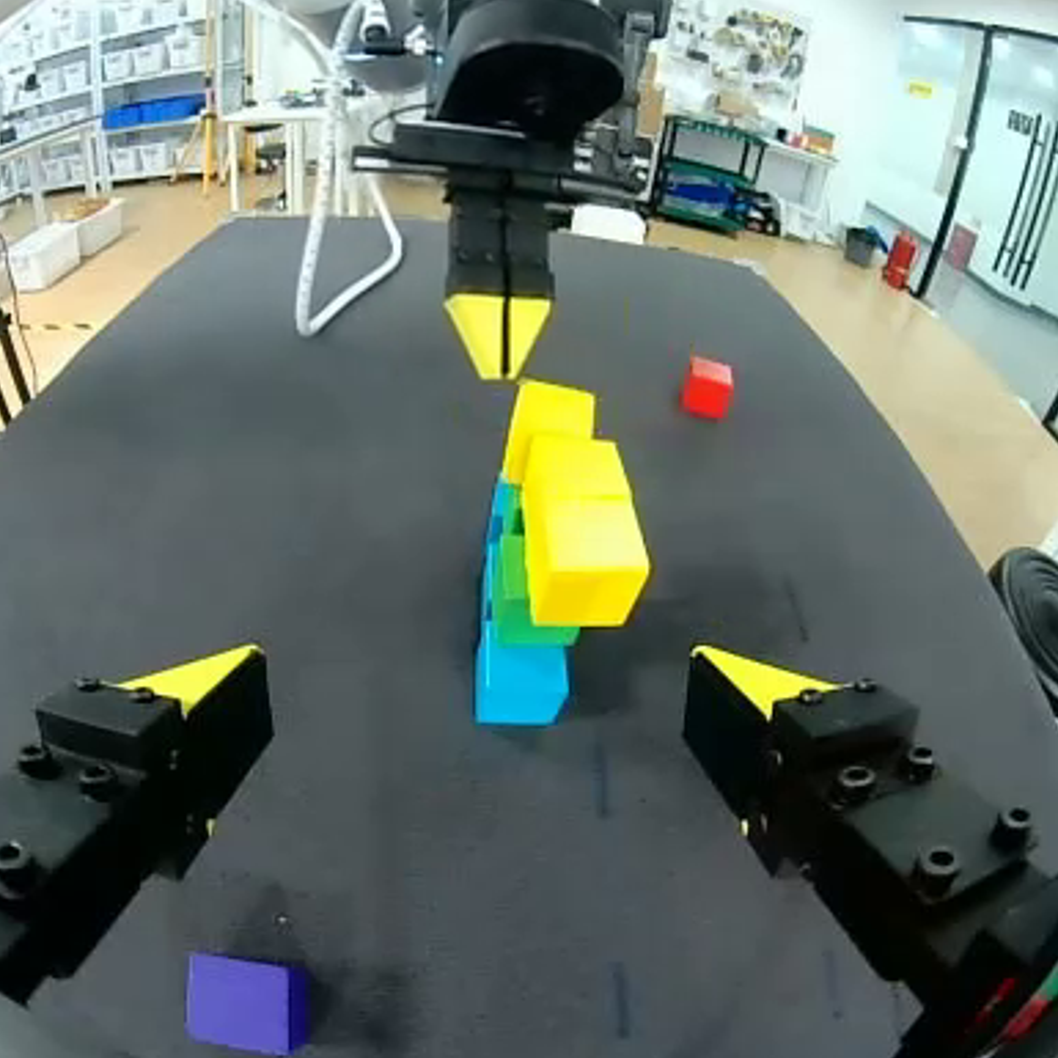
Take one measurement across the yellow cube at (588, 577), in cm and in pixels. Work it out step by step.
Physical span ≈ 3.8 cm
Edge pixels: (588, 501), (588, 625)
Apparent span = 625 - 501 = 124 px
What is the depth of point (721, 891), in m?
0.153
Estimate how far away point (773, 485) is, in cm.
34.0
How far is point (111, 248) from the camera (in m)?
2.566
